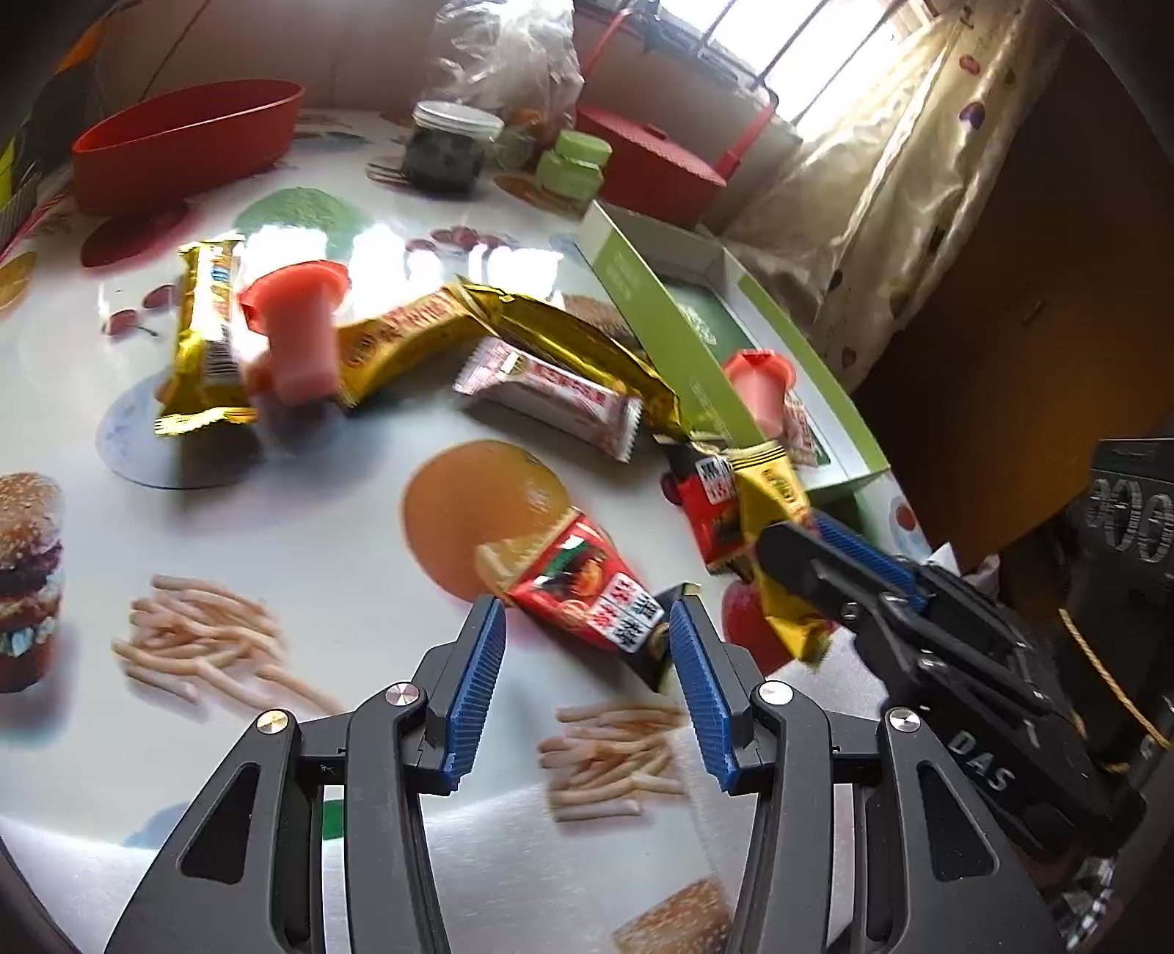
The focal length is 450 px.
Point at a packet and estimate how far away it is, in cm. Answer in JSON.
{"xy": [499, 372], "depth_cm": 17.5}
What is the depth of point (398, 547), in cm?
13.6
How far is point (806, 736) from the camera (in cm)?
6.3
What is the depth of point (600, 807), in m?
0.12
